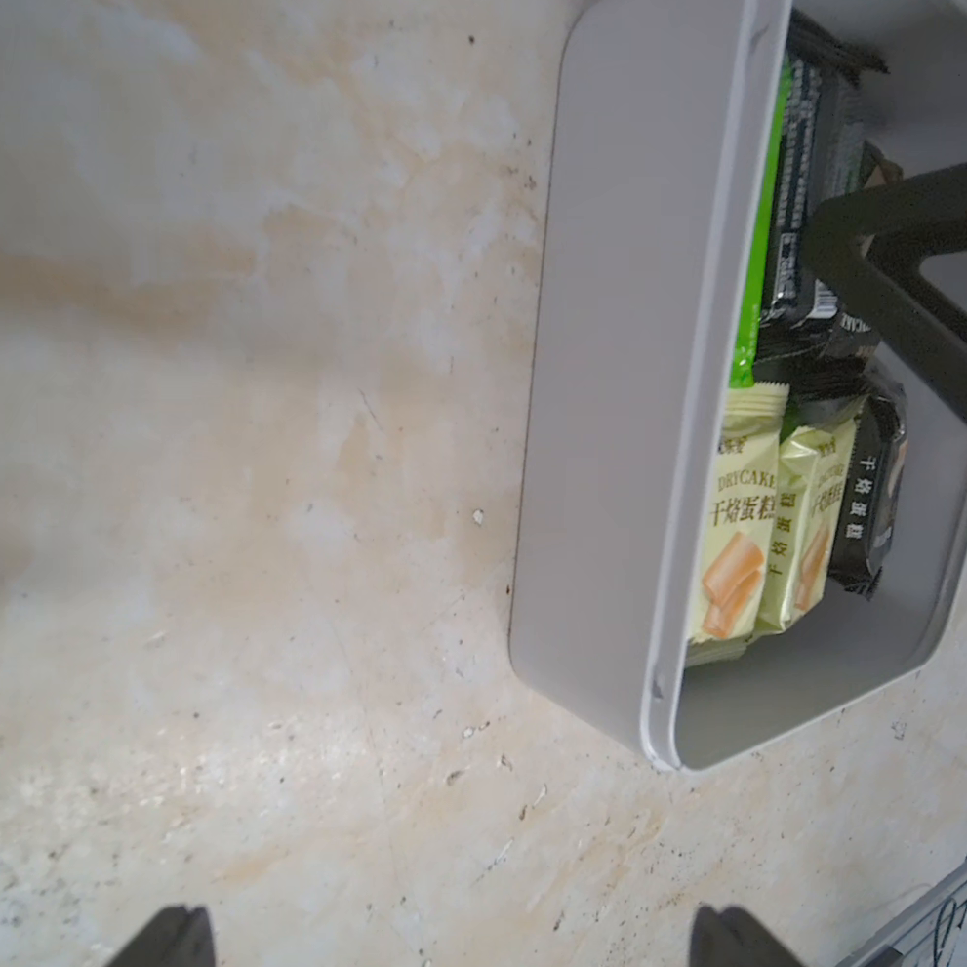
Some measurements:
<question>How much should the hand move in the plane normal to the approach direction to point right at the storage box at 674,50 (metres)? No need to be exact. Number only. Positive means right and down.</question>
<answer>(0.05, -0.11)</answer>
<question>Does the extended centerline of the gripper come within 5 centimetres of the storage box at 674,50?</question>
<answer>no</answer>
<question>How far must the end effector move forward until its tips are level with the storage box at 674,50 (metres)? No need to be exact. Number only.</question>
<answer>0.10</answer>
